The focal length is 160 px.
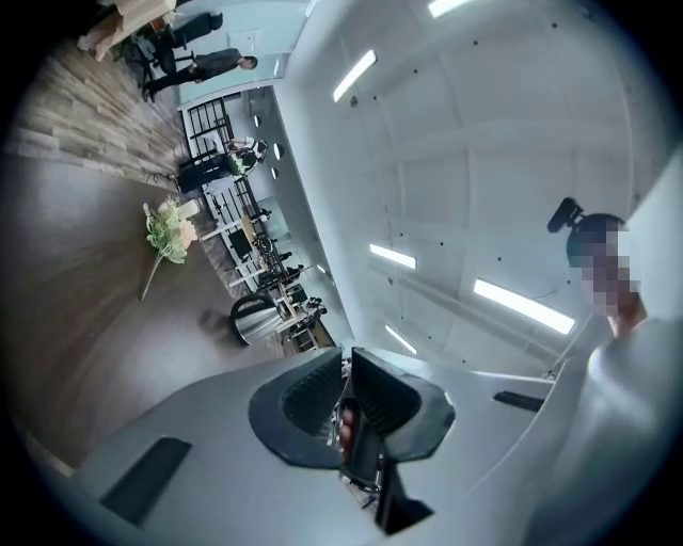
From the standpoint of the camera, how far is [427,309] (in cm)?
343.0

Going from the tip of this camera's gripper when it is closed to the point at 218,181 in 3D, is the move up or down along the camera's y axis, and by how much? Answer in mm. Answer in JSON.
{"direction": "up", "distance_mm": 1383}

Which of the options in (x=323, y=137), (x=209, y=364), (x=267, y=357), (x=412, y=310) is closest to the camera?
(x=209, y=364)

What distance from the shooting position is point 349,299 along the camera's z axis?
16.072 ft

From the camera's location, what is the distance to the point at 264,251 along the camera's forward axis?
8.055ft

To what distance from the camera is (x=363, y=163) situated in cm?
334.0

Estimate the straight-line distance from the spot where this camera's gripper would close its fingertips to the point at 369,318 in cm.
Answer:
574.0

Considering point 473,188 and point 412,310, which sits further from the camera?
point 412,310

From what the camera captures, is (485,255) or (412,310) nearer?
(485,255)

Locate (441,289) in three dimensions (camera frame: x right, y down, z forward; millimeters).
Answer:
(1909, 370, 2942)

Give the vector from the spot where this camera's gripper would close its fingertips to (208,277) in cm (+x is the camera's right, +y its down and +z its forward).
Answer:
(-54.5, -2.7, 41.6)

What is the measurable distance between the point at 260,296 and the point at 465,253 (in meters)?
2.831

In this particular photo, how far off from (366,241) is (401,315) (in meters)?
2.309

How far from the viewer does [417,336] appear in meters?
4.012

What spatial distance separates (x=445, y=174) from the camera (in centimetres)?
200.7

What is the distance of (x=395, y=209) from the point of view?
324.1 centimetres

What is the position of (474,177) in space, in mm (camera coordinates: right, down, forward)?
(1740, -1265, 1660)

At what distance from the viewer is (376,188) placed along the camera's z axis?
3565 millimetres

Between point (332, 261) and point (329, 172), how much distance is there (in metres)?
2.198

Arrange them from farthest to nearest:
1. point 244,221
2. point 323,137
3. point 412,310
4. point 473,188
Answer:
point 412,310 → point 323,137 → point 244,221 → point 473,188

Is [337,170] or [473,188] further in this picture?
[337,170]

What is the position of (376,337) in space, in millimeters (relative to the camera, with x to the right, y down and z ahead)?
(1190, 2573, 5930)

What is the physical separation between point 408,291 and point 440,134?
323.6 cm

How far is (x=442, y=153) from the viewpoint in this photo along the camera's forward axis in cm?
186.8

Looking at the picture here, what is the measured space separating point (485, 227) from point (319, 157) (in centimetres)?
344.2

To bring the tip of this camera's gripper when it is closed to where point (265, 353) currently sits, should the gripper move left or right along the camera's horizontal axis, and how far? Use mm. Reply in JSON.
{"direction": "left", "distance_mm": 420}

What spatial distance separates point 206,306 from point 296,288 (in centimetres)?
355.4
